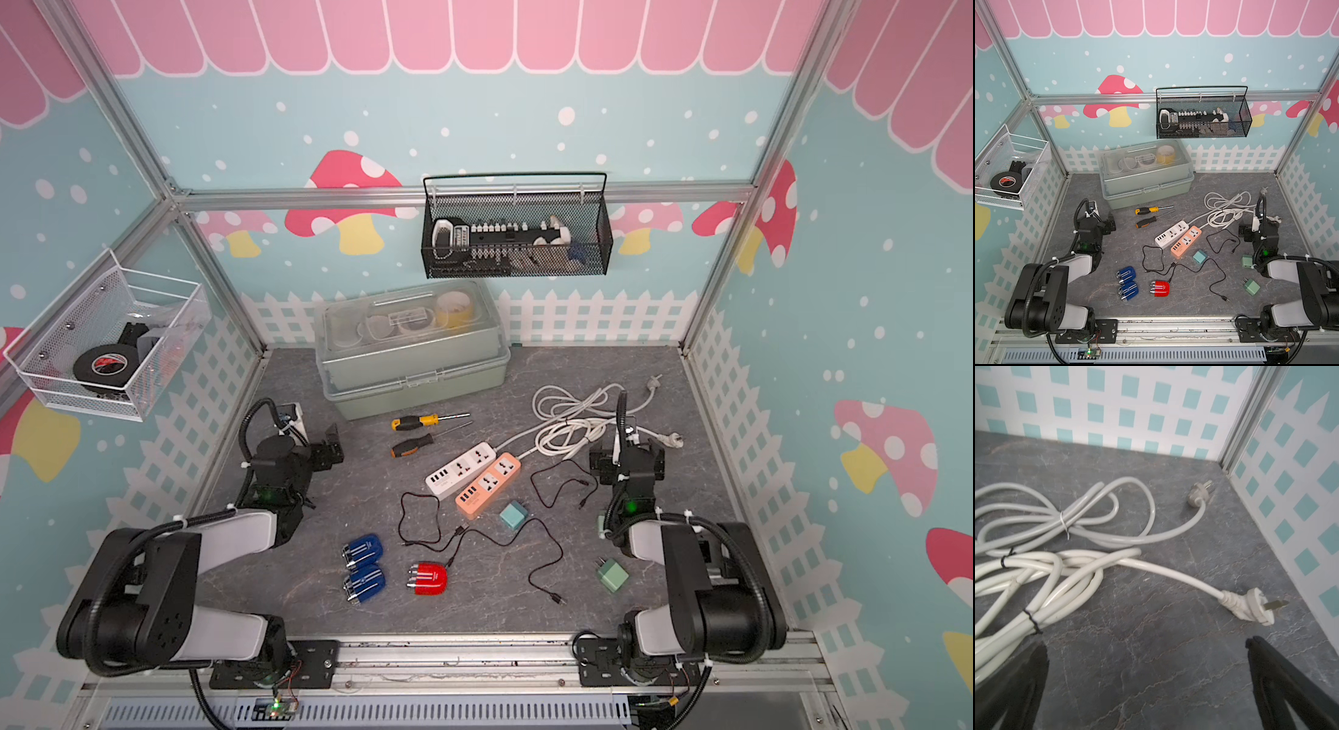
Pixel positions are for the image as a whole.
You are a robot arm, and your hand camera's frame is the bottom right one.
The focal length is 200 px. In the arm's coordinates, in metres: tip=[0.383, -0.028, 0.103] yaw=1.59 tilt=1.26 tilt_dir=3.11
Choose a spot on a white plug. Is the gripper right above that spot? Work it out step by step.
White plug: at (1256, 606)
Where the gripper would land: (1125, 698)
Offset right in the picture ≈ 0.121 m
Offset up in the picture ≈ 0.071 m
Picture right, in the arm's axes = (cos(yaw), sin(yaw)) = (cos(1.59), sin(1.59)) = (-0.019, 1.000)
Picture up, in the arm's axes = (-sin(yaw), cos(yaw)) = (-1.000, -0.019)
Move = offset right × picture right + offset up × picture up = 0.121 × (-0.019, 1.000) + 0.071 × (-1.000, -0.019) = (-0.073, 0.120) m
Target = tip + move = (0.383, -0.028) + (-0.073, 0.120) = (0.310, 0.092) m
Distance to move = √((-0.073)² + 0.120²) = 0.140 m
Lined up (within 0.02 m)? 0.140 ≥ 0.02, so no
